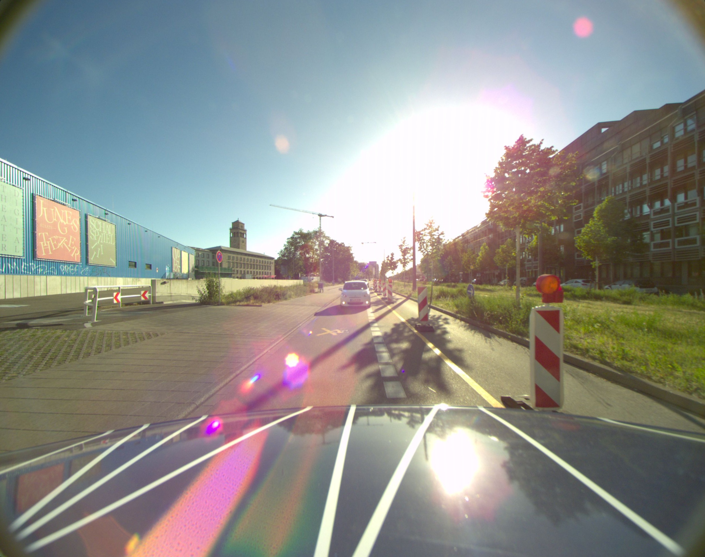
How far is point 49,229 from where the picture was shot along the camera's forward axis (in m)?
17.5

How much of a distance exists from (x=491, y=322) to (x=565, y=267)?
159ft

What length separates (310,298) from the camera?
65.9 ft

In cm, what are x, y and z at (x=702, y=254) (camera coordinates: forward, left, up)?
(2565, -3610, 272)

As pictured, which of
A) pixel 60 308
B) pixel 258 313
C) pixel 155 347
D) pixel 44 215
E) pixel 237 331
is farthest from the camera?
pixel 44 215

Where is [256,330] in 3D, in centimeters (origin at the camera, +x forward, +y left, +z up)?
(785, 310, -157)

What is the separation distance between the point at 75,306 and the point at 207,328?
12459 mm

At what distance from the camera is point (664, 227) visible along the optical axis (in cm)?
2902

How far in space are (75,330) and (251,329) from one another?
191 inches

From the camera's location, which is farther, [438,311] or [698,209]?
[698,209]

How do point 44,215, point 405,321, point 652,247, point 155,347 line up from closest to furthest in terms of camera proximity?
point 155,347
point 405,321
point 44,215
point 652,247

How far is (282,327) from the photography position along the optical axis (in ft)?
28.0

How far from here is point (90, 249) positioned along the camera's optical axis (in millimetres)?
21672

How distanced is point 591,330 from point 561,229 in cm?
5076

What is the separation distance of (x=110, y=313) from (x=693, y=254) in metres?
49.7

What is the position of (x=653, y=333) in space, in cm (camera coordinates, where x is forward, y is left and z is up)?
(622, -754, -132)

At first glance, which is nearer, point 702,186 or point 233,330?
point 233,330

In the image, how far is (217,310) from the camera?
1171 cm

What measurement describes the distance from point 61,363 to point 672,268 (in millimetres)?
49767

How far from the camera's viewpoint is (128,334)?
6.79 meters

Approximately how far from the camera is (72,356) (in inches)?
200

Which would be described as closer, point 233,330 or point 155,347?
point 155,347

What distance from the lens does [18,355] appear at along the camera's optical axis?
4976 millimetres
